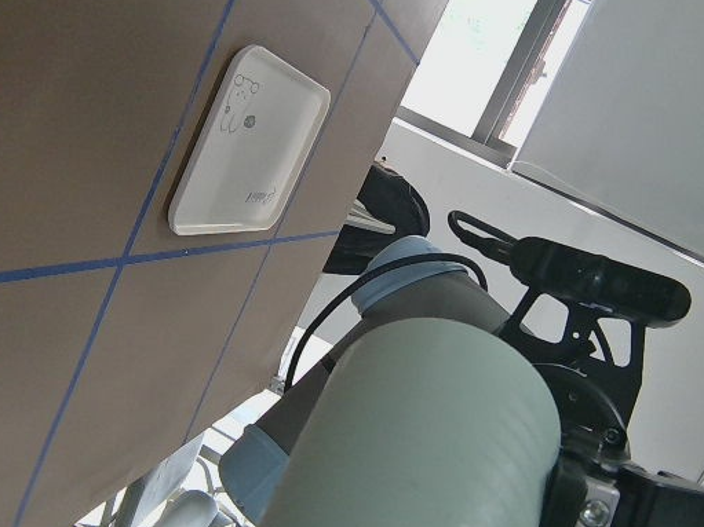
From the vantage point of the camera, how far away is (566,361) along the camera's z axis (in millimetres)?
340

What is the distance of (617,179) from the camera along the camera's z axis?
2.491 metres

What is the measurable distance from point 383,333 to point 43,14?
364mm

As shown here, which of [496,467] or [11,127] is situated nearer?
[496,467]

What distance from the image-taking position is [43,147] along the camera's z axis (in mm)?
485

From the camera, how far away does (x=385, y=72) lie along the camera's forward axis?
1.149 m

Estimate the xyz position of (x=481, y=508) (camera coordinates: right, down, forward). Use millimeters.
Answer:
(29, 54, 141)

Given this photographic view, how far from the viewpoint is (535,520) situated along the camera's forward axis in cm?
16.0

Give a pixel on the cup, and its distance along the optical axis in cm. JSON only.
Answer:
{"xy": [419, 464], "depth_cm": 14.3}

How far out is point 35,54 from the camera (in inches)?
17.11

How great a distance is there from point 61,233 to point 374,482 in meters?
0.489

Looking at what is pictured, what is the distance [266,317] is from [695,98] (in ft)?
6.604

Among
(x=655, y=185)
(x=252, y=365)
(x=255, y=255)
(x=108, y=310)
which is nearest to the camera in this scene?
(x=108, y=310)

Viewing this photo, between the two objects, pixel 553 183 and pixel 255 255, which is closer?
pixel 255 255

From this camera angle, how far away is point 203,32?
0.594 metres

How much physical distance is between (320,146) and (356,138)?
175 millimetres

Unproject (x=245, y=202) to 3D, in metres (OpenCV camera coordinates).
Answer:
(-0.143, -0.082, 0.868)

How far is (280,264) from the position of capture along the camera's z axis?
1.149 meters
